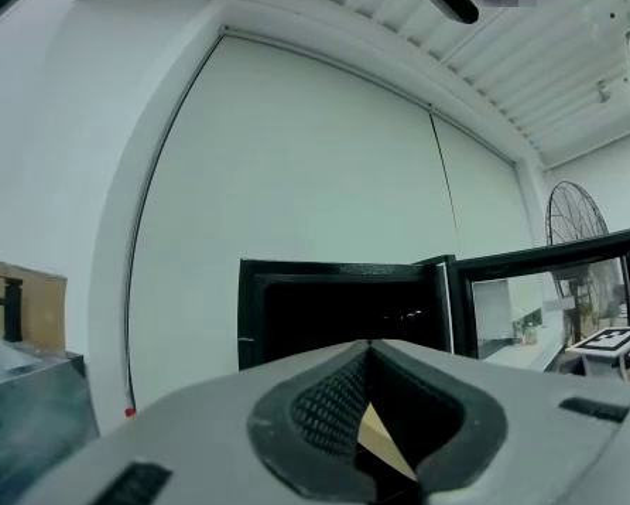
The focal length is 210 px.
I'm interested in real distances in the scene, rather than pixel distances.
As the crow flies, point <366, 265> to point <178, 136> is 1062 mm.
Point <538, 195> sits 1790 mm from the camera.
The segment joining point <339, 212> and point <538, 195> has a length of 2932 mm.
The distance from the camera to point <346, 178> is 1098 mm.
